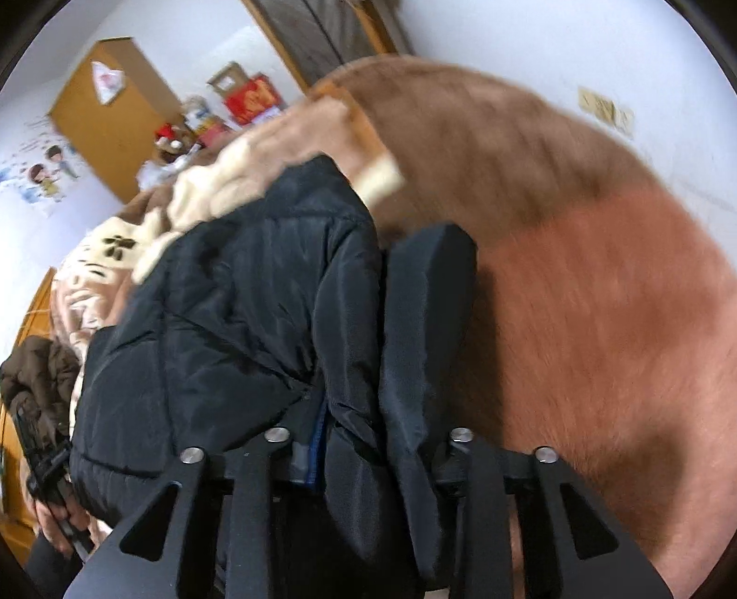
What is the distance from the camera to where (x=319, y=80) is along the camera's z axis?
211.3 centimetres

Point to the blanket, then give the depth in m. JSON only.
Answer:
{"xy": [579, 285], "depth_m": 0.113}

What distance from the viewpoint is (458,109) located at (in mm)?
250

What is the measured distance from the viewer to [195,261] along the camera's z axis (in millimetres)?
158

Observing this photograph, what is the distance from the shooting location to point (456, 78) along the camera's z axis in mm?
301

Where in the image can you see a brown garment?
(39, 369)

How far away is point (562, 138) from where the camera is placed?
16.7cm

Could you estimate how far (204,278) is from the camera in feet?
0.467

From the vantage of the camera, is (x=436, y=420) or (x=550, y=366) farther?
(x=550, y=366)

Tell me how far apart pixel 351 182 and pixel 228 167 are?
1.840 feet

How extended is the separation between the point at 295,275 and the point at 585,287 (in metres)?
0.138

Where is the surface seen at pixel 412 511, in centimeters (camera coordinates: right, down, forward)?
(1.2, 5.7, 6.1)

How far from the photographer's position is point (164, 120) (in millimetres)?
1411

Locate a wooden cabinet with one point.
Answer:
(113, 113)

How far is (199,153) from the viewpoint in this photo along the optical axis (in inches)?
28.87

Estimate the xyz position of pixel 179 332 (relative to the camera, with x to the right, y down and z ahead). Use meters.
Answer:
(-0.102, 0.017, 0.130)

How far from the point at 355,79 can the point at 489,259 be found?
0.615 m

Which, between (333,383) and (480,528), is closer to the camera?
(480,528)

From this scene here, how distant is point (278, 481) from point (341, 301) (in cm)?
6.3

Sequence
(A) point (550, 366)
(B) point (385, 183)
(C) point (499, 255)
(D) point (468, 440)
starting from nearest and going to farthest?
(D) point (468, 440) → (A) point (550, 366) → (C) point (499, 255) → (B) point (385, 183)
